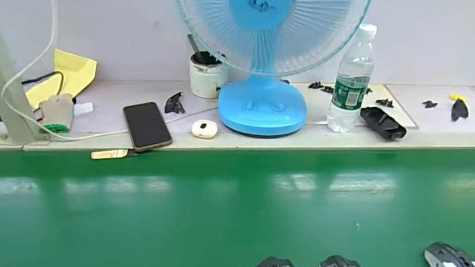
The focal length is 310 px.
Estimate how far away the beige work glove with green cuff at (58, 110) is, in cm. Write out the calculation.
Opposite edges: (56, 95), (56, 133)
Real size parallel to the image plane ≈ 8.2 cm
Apparent size = 133 - 95 = 38 px
Distance from the camera = focal length * real size / apparent size = 310 * 8.2 / 38 = 66.9 cm
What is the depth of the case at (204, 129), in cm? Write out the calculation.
Opposite edges: (191, 129), (217, 129)
Real size parallel to the image plane ≈ 5.6 cm
Apparent size = 217 - 191 = 26 px
Distance from the camera = focal length * real size / apparent size = 310 * 5.6 / 26 = 66.8 cm
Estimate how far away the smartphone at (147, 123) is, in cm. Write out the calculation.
Opposite edges: (141, 103), (154, 148)
Real size parallel to the image plane ≈ 10.0 cm
Apparent size = sqrt((154 - 141)^2 + (148 - 103)^2) = 47 px
Distance from the camera = focal length * real size / apparent size = 310 * 10.0 / 47 = 66.0 cm
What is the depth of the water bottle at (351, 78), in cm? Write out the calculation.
Opposite edges: (367, 23), (340, 132)
Real size parallel to the image plane ≈ 23.1 cm
Apparent size = sqrt((367 - 340)^2 + (132 - 23)^2) = 112 px
Distance from the camera = focal length * real size / apparent size = 310 * 23.1 / 112 = 63.9 cm
